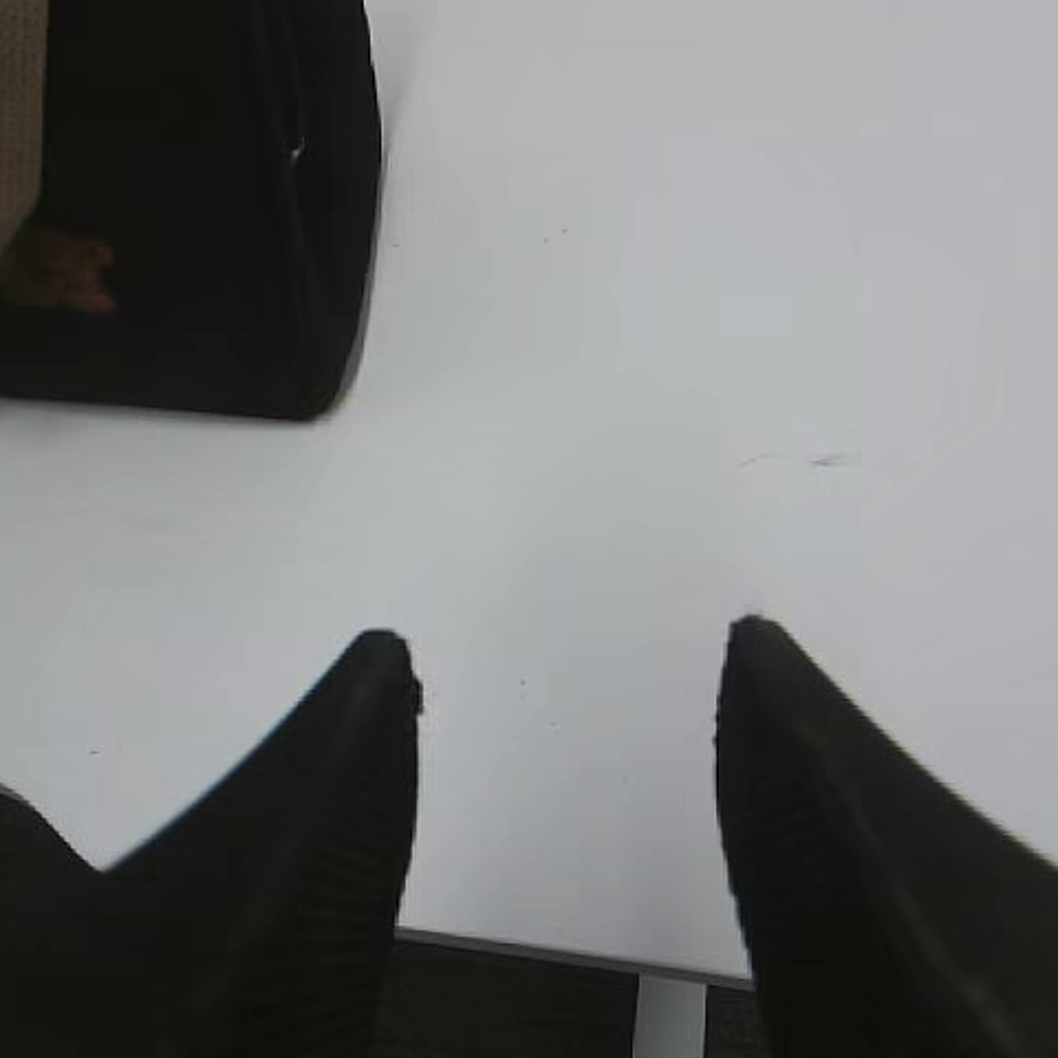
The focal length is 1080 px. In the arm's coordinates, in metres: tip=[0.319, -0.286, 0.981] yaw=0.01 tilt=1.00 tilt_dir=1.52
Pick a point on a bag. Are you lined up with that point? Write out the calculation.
Bag: at (186, 199)
Where the gripper would land, going straight down: (494, 993)
Gap right in the image ≈ -0.096 m
Gap up in the image ≈ 0.191 m
Image right, in the arm's axes = (cos(yaw), sin(yaw)) = (cos(0.01), sin(0.01)) = (1.000, 0.010)
Image up, in the arm's axes = (-sin(yaw), cos(yaw)) = (-0.010, 1.000)
Move = gap right * image right + gap up * image up = -0.096 * (1.000, 0.010) + 0.191 * (-0.010, 1.000) = (-0.098, 0.190) m
New position = tip + move = (0.319, -0.286) + (-0.098, 0.190) = (0.221, -0.096) m
Length of the move = sqrt((-0.098)^2 + 0.190^2) = 0.214 m
Lined up (within 0.02 m)? 0.214 >= 0.02, so no
